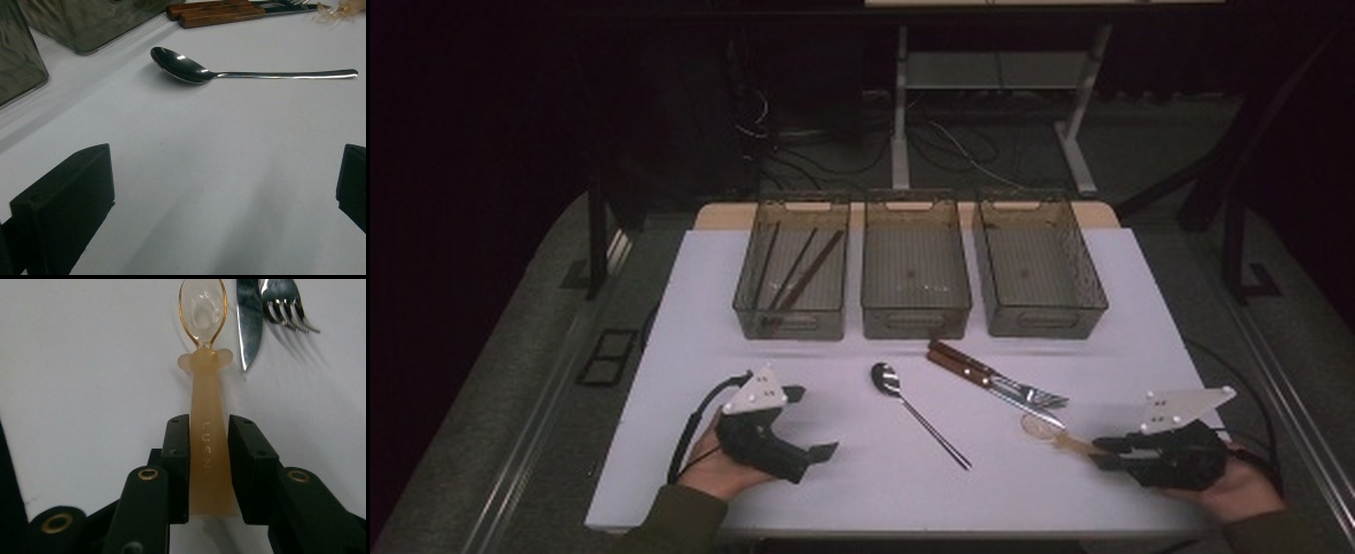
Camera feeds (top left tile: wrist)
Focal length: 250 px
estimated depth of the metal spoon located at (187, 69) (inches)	7
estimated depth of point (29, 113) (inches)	7
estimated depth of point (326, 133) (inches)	7
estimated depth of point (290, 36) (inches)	10
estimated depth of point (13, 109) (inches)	7
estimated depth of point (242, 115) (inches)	7
